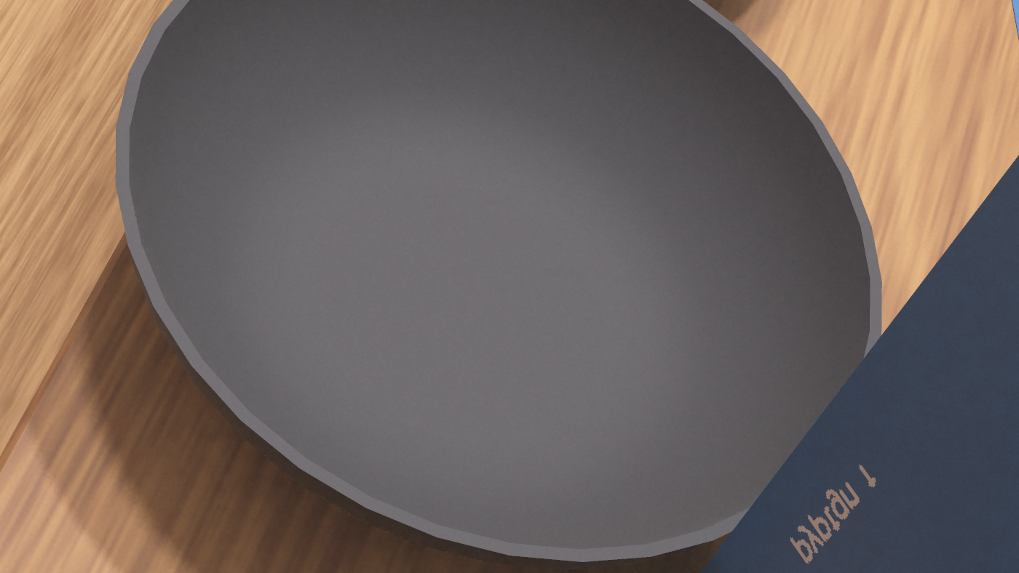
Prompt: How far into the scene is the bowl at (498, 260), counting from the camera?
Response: 25.9 in.

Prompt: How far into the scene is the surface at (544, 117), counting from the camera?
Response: 26.7 in.

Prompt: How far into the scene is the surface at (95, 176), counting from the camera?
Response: 57.2 in.

